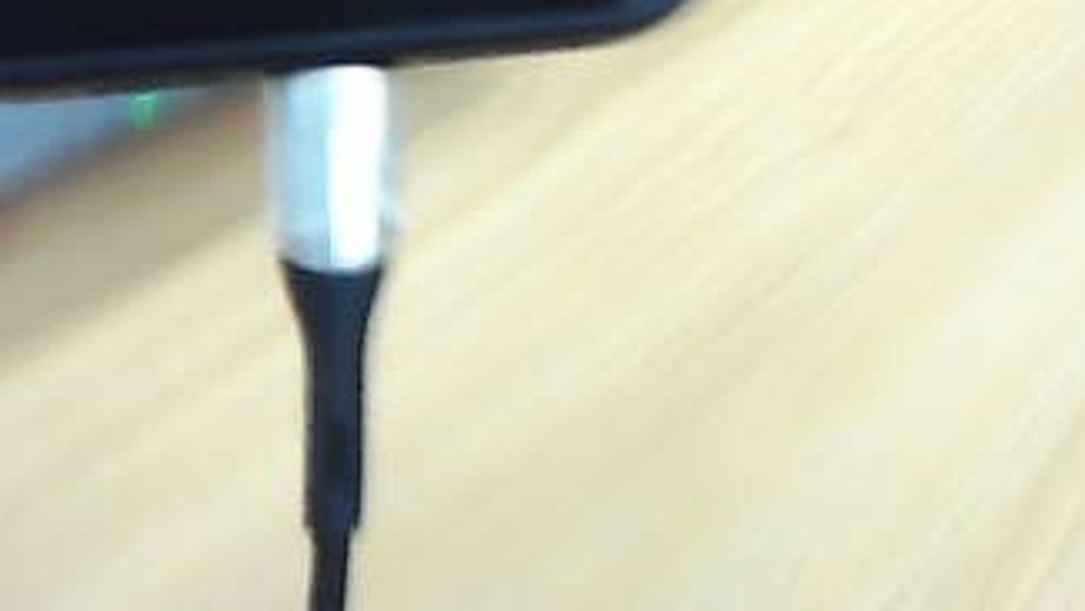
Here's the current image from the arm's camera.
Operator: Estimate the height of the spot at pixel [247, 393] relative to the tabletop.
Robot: 0 centimeters
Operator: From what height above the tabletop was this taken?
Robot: 21 centimeters
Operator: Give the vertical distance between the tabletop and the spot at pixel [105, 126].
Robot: 2 centimeters
